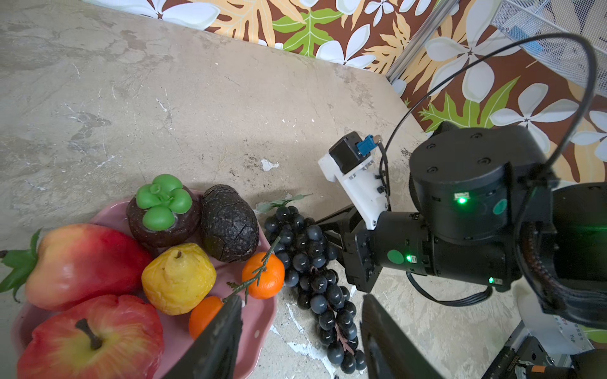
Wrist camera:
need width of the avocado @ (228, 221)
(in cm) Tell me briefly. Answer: Measured across, the avocado @ (228, 221) comes to 5.4 cm.
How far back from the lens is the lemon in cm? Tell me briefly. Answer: The lemon appears at a camera distance of 16.7 cm.
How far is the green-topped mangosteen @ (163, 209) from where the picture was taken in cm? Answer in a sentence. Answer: The distance between the camera and the green-topped mangosteen @ (163, 209) comes out to 18.2 cm.
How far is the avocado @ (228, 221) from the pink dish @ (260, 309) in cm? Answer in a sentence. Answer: The Euclidean distance from the avocado @ (228, 221) to the pink dish @ (260, 309) measures 9.9 cm.
